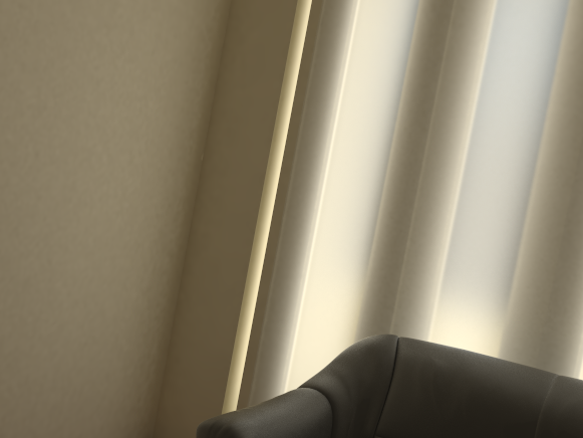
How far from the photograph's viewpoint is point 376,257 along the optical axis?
3.52 m

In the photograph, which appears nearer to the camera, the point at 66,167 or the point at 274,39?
the point at 66,167

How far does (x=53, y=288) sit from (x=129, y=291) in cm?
45

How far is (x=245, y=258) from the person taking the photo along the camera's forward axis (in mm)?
3864

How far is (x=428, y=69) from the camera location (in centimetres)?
341

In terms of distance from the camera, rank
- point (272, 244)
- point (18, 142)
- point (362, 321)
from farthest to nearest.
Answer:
point (272, 244), point (362, 321), point (18, 142)

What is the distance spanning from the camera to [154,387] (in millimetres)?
4054

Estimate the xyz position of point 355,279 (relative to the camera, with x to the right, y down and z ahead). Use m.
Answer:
(0.25, 0.24, 3.57)

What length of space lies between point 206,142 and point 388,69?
94cm

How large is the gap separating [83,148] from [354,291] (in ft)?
3.93

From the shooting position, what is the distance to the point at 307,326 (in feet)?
12.1

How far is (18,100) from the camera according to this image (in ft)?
9.95

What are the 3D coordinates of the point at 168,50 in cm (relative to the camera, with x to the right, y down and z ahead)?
(-51, -70, 364)

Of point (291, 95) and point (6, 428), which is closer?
point (6, 428)

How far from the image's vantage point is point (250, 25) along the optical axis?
386 cm

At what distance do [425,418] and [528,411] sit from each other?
0.32 m

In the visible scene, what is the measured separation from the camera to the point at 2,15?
2.89m

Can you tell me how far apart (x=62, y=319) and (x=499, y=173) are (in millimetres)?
1743

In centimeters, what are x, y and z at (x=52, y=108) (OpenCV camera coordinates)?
(-87, -40, 317)

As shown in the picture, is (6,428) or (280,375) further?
(280,375)

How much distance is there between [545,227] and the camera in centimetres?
318

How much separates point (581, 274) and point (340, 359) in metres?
0.87

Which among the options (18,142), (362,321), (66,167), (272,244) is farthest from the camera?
(272,244)
